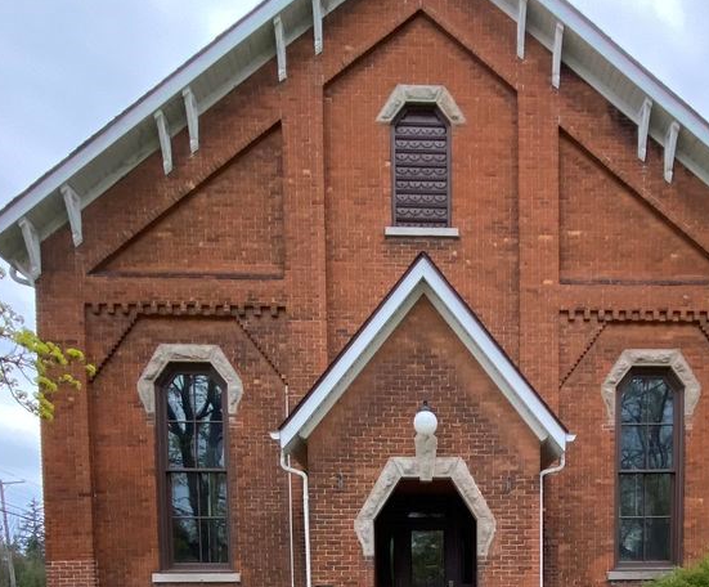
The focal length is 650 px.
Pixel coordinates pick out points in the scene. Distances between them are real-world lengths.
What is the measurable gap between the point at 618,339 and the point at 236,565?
678 centimetres

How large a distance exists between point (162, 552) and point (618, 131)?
9.62 metres

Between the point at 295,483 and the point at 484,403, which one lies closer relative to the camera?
the point at 484,403

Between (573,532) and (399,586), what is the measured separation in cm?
277

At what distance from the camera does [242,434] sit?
33.1ft

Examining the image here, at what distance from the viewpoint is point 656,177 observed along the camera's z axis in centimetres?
982

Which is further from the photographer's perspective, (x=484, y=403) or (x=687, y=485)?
(x=687, y=485)

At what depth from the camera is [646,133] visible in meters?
9.72

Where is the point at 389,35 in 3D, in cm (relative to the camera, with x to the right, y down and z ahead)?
(60, -410, 1050)

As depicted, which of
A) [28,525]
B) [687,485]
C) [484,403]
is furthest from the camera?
[28,525]

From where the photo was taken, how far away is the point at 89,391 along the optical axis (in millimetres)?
10329

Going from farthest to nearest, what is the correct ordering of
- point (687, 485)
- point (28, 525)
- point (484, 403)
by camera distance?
point (28, 525) → point (687, 485) → point (484, 403)

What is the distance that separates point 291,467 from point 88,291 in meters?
4.06

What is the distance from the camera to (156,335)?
34.1 ft

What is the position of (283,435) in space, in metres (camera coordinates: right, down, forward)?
(-0.81, 1.72, 7.98)

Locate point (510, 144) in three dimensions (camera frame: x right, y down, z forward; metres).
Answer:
(2.52, -2.38, 10.18)

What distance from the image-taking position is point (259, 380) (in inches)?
400

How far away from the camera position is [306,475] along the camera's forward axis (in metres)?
8.13

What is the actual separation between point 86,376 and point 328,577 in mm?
4828

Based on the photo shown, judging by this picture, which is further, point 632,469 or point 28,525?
point 28,525

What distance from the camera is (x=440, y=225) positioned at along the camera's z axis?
1021 centimetres

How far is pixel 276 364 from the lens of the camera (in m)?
10.1

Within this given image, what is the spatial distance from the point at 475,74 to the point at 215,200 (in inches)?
180
